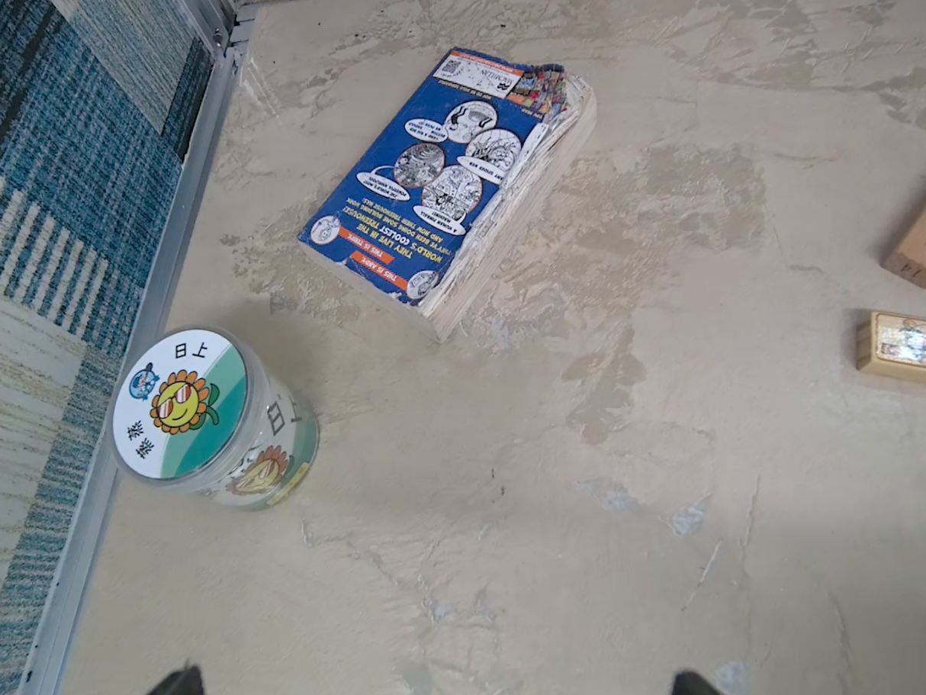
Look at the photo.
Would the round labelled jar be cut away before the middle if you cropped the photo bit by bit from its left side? yes
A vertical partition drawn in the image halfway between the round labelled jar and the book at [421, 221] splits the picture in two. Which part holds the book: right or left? right
